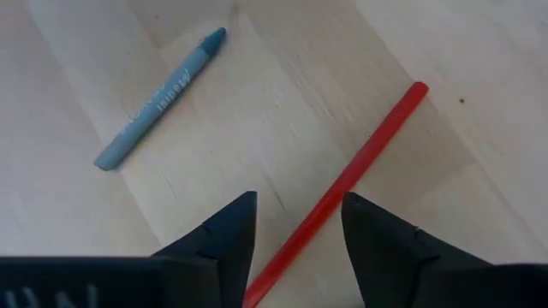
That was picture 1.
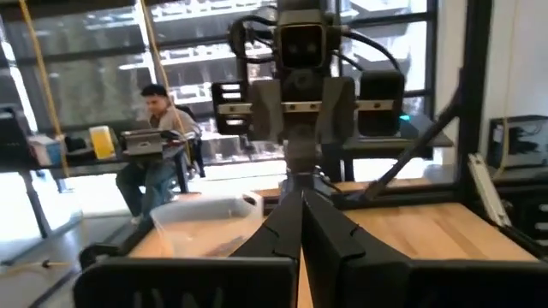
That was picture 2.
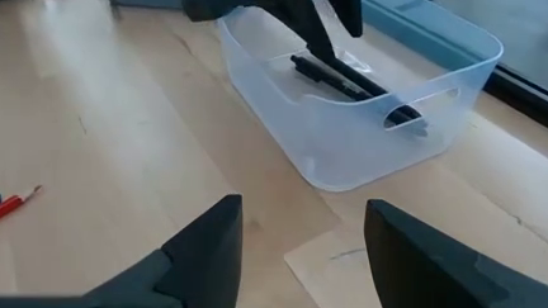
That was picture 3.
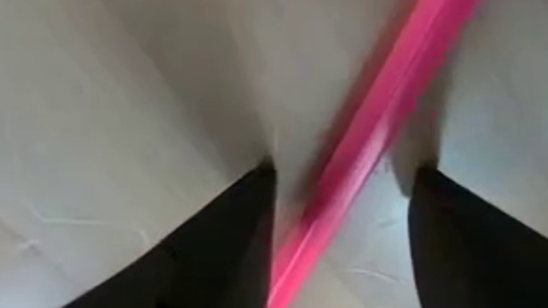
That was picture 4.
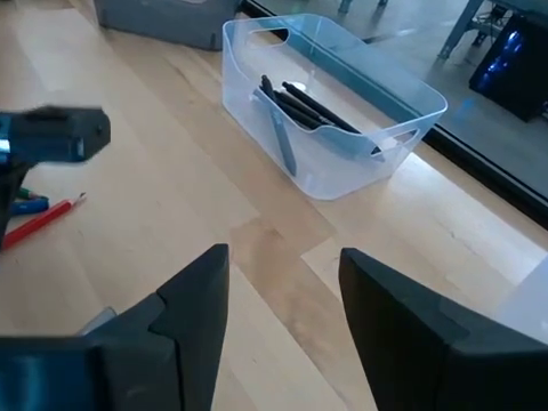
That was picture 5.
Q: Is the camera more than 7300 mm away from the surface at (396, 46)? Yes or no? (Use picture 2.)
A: no
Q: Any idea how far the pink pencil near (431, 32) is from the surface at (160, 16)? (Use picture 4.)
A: 40 mm
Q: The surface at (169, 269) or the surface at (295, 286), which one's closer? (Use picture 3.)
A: the surface at (169, 269)
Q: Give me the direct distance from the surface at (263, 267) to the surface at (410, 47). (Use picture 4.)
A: 41 mm
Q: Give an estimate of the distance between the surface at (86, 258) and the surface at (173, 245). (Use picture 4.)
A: 60 mm
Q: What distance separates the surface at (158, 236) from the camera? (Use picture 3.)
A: 252 mm
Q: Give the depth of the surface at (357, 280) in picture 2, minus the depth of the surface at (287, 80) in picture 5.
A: -418 mm
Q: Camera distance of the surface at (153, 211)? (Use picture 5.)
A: 288 mm
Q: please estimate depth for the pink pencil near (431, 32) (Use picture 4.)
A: 87 mm
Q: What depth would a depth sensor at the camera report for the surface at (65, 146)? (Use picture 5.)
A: 160 mm
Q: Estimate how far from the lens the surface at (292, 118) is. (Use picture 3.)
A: 277 mm
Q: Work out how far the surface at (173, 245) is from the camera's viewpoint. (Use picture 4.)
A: 75 mm
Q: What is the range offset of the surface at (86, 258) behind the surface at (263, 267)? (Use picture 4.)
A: 31 mm
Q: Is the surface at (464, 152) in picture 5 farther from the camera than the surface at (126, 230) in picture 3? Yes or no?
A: yes
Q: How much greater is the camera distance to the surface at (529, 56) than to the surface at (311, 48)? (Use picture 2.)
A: 2156 mm
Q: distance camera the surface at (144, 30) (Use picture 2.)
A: 3020 mm
